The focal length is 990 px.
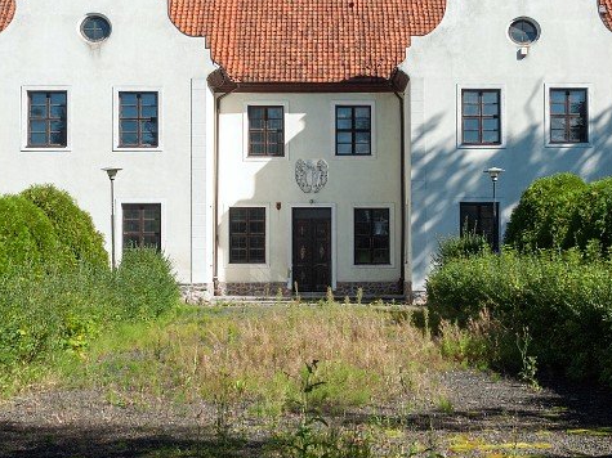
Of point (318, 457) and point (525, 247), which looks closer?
point (318, 457)

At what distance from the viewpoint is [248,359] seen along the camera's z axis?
1206 cm

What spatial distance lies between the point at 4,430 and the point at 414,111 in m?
19.2

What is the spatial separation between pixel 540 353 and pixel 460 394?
2.40 meters

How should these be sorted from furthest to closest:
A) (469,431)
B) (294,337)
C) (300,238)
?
(300,238) > (294,337) > (469,431)

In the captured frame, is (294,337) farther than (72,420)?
Yes

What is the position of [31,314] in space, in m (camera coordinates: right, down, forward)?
(-3.42, 1.06, 12.37)

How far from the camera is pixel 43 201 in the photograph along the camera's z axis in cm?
2260

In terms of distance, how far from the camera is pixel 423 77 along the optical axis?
87.7 feet

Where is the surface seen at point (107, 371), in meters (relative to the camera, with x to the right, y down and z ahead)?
(-2.42, 1.73, 12.19)

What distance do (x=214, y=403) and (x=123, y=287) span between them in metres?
8.25

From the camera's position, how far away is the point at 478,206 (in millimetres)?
27181

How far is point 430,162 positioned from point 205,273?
6846 mm

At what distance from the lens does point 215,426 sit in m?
8.67

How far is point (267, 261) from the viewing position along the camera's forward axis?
28.5m

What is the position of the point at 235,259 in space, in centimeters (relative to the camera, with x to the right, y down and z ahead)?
(-204, 86, 2860)

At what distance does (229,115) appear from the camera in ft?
93.2

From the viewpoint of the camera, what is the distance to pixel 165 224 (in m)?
26.9

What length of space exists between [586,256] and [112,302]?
25.5ft

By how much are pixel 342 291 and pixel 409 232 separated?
110 inches

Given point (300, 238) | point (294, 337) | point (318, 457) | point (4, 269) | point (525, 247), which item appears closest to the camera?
point (318, 457)

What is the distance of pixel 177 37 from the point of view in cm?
2651

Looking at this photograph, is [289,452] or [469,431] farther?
[469,431]
